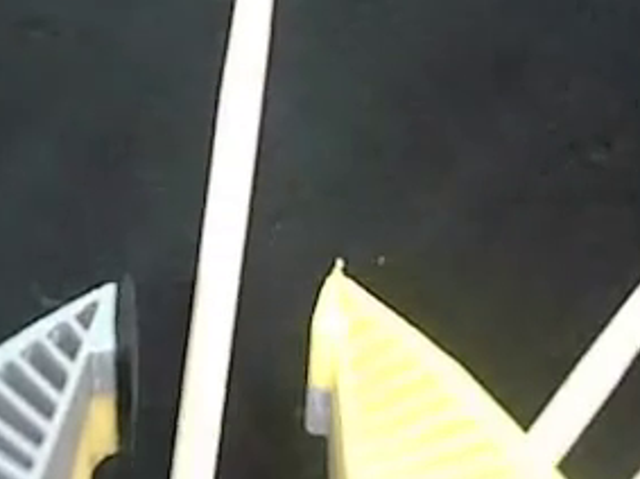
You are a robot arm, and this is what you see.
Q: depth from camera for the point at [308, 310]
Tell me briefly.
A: Roughly 5.7 in from the viewpoint.
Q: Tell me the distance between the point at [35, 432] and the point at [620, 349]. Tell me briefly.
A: About 3.5 in.
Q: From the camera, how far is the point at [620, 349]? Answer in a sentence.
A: Its depth is about 6.2 in.
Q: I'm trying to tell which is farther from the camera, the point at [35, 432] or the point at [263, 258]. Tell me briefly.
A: The point at [263, 258], by depth.
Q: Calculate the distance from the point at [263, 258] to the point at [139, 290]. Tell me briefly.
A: Around 0.7 in, point to point.
